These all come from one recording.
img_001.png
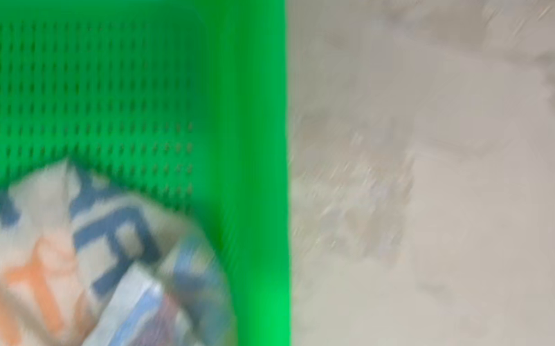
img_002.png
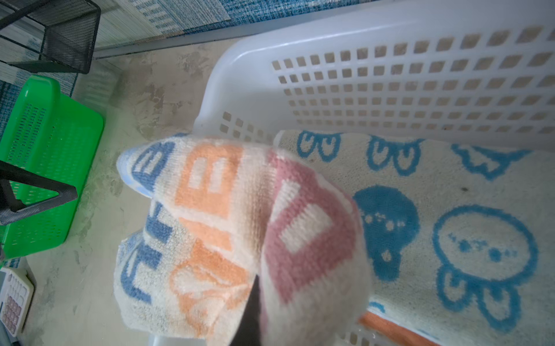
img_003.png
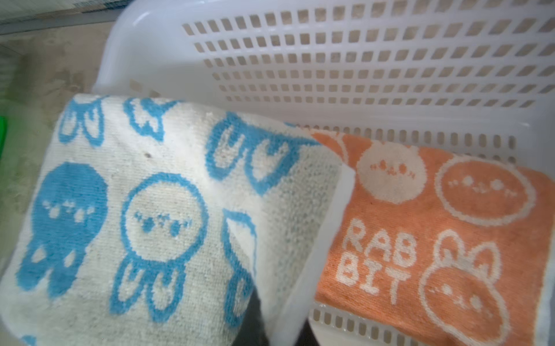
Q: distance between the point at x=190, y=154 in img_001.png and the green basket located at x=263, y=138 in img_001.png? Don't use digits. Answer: ninety-eight millimetres
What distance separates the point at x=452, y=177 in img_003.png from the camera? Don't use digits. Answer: one hundred forty-one millimetres
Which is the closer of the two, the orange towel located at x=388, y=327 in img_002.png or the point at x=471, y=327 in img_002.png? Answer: the point at x=471, y=327 in img_002.png
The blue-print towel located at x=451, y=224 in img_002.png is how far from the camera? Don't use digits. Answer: one hundred thirty-five millimetres
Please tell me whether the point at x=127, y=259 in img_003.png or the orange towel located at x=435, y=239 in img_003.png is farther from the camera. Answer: the orange towel located at x=435, y=239 in img_003.png
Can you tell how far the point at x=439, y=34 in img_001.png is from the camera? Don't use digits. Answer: three hundred four millimetres
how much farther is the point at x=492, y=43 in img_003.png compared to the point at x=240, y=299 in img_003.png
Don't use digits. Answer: twenty-one millimetres
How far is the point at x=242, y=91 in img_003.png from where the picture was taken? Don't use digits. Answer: one hundred eighty-nine millimetres
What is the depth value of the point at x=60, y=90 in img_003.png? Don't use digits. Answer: three hundred nineteen millimetres
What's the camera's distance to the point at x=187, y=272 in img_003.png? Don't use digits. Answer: ninety-four millimetres
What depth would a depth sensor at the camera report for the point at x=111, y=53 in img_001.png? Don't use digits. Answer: two hundred eighty-seven millimetres
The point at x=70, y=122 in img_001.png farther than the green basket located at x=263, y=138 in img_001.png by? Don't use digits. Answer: eighty-nine millimetres
